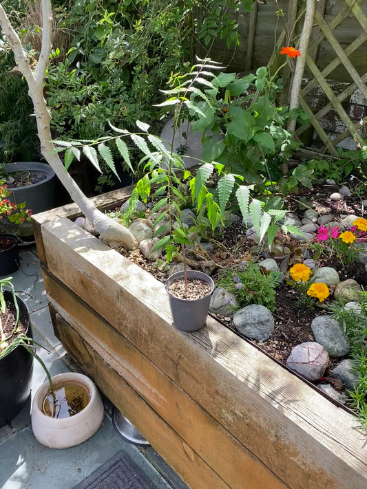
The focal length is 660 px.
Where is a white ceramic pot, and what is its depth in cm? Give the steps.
Location: (69, 424)
Opposite edges: (39, 441), (96, 388)
Size in pixels = √((96 − 39)² + (441 − 388)²) = 78 px
True size ≈ 21.8 cm
Distance = focal length × true size ÷ size in pixels = 660 × 21.8 ÷ 78 = 184.5 cm
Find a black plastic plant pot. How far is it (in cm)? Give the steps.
Location: (189, 307)
Opposite edges: (188, 331), (191, 270)
Size in pixels = √((191 − 188)² + (331 − 270)²) = 61 px
True size ≈ 13.2 cm
Distance = focal length × true size ÷ size in pixels = 660 × 13.2 ÷ 61 = 142.8 cm
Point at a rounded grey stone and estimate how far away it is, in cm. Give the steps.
Location: (330, 335)
Opposite edges: (315, 317), (345, 354)
Size in pixels = √((345 − 315)² + (354 − 317)²) = 48 px
True size ≈ 10.8 cm
Distance = focal length × true size ÷ size in pixels = 660 × 10.8 ÷ 48 = 148.5 cm
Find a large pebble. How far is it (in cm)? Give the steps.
Location: (308, 360)
Opposite edges: (289, 355), (327, 364)
Size in pixels = √((327 − 289)² + (364 − 355)²) = 39 px
True size ≈ 8.4 cm
Distance = focal length × true size ÷ size in pixels = 660 × 8.4 ÷ 39 = 142.2 cm
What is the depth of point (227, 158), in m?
1.903
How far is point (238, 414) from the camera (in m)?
1.381
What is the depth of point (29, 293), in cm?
255.9
